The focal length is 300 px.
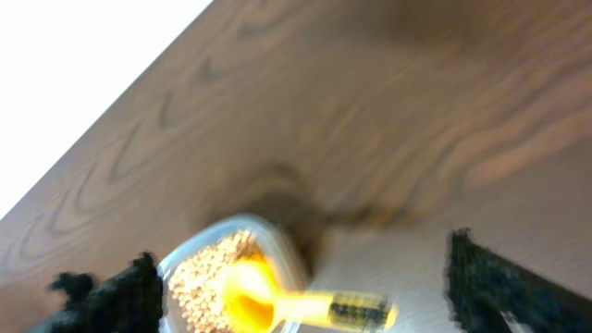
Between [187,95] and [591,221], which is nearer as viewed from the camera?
[591,221]

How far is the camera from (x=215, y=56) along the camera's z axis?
38.8cm

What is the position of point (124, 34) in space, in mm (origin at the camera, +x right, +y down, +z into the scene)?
(-216, -166, 380)

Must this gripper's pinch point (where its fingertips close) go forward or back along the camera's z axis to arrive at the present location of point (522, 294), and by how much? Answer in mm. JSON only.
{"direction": "back", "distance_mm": 31}

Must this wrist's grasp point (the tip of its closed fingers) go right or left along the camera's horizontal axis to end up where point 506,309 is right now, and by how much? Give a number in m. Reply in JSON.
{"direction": "right", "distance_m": 0.047}

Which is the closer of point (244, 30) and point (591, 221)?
point (591, 221)

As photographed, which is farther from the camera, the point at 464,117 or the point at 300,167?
the point at 300,167

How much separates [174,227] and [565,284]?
40.4 centimetres

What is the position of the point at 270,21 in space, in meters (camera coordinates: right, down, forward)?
(-0.027, -0.171, 0.357)

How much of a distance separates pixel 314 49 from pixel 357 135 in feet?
0.361

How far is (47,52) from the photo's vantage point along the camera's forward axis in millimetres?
355

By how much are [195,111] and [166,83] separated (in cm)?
7.3

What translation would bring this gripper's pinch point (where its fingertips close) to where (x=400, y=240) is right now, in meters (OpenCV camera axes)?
(0.099, 0.034, 0.181)

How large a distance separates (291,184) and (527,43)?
244mm

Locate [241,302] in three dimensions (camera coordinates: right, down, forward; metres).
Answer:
(-0.048, 0.129, 0.281)

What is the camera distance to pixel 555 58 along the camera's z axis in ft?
0.775

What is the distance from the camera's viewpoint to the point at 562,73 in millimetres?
233

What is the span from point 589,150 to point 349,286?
222 mm

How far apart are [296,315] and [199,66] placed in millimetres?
324

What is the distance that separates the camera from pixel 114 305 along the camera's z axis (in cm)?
7.4

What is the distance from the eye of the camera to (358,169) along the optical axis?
29.6 centimetres

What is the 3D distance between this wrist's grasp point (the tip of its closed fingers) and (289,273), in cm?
16.6

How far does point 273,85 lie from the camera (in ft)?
1.143

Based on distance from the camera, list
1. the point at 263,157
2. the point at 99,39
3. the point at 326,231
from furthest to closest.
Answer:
the point at 99,39 → the point at 263,157 → the point at 326,231

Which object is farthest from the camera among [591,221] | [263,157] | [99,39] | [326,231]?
[99,39]

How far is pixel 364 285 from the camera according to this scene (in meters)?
0.288

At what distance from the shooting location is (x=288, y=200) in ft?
1.077
